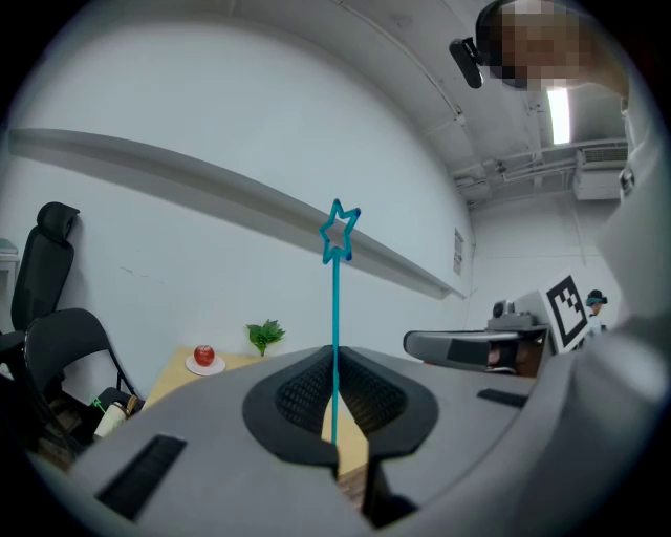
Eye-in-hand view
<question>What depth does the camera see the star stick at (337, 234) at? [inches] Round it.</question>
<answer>about 38 inches</answer>
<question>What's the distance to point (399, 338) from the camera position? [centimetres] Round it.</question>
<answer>about 133 centimetres</answer>
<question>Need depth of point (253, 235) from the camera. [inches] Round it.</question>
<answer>about 28 inches</answer>
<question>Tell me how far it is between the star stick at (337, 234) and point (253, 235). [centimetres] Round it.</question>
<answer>about 49 centimetres</answer>
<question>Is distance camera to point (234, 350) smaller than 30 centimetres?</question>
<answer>no</answer>
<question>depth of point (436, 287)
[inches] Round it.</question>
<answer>about 69 inches</answer>
